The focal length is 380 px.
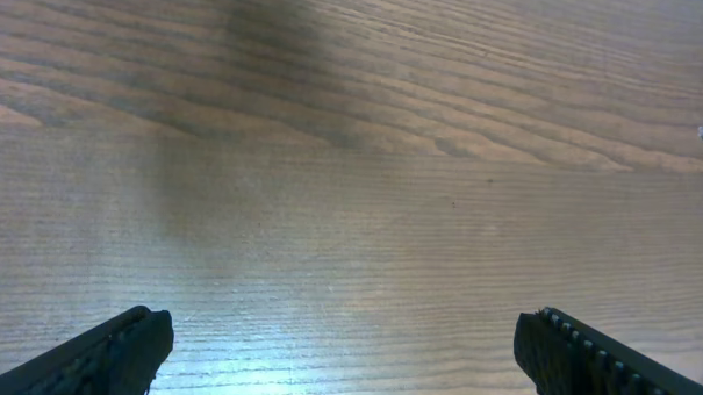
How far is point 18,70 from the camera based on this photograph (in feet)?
0.64

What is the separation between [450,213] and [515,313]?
9.6 centimetres

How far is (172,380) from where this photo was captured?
210 mm

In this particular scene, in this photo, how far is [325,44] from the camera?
255 millimetres

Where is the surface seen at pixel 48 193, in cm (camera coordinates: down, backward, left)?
(-0.2, -19.6, 16.1)

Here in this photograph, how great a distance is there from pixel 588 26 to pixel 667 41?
10.7cm

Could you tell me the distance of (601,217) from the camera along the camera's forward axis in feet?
1.08

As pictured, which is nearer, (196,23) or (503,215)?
(196,23)

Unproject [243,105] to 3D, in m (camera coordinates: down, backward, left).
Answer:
(-0.058, -0.234, 0.067)

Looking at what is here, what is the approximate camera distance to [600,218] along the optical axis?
0.33 meters

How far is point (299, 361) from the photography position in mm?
235

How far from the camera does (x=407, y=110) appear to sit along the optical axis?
273mm

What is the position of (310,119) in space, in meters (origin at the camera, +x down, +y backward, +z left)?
(-0.052, -0.248, 0.027)

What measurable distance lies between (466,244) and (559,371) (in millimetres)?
204

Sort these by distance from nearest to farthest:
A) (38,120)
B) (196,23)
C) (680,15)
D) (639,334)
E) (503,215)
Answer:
(38,120) → (196,23) → (503,215) → (639,334) → (680,15)

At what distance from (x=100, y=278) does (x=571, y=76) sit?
0.38 meters

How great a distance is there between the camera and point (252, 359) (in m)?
0.23

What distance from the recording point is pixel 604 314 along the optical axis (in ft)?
1.06

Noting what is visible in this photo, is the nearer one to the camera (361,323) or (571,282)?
(361,323)

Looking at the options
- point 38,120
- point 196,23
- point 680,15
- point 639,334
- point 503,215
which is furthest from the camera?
point 680,15

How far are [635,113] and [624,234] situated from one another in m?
0.12

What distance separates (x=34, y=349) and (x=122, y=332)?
169 millimetres

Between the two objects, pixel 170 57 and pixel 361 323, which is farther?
pixel 361 323
